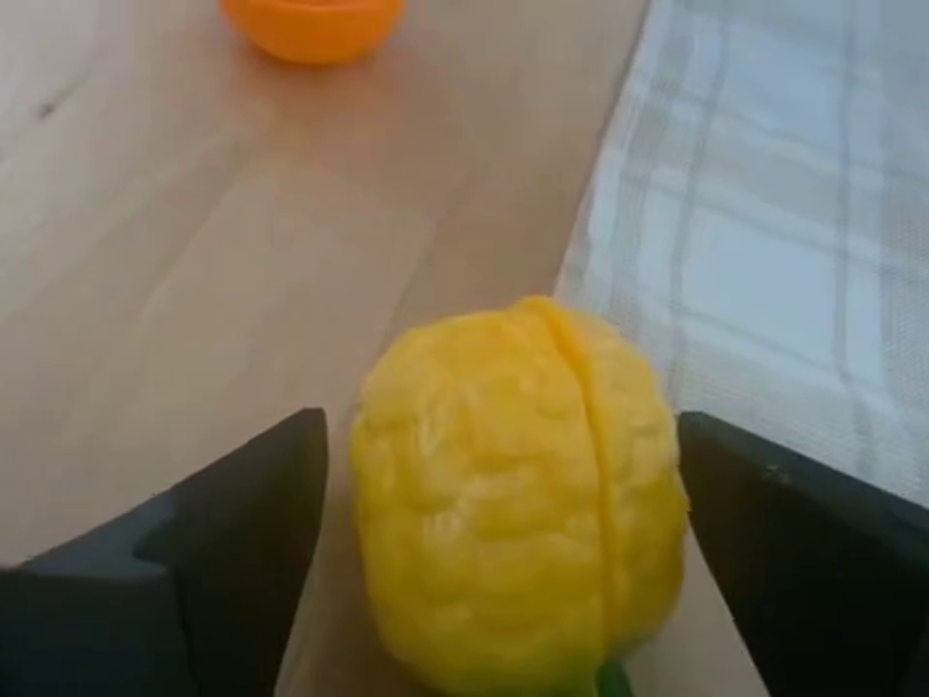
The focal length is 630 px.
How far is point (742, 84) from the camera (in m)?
0.185
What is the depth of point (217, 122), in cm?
15.4
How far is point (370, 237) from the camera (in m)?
0.145
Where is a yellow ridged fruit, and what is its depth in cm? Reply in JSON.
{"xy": [521, 500], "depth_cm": 7.7}
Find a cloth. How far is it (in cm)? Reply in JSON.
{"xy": [809, 252], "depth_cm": 15.5}
